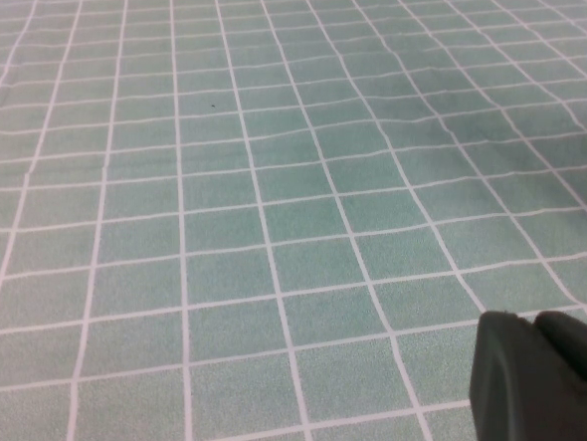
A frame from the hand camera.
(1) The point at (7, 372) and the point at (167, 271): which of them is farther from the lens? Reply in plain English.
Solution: The point at (167, 271), it's more distant.
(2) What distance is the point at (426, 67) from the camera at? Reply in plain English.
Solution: It's roughly 51.7 cm from the lens.
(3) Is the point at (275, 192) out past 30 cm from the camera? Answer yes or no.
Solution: Yes
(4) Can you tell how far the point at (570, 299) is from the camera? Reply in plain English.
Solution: 30.2 cm or so.
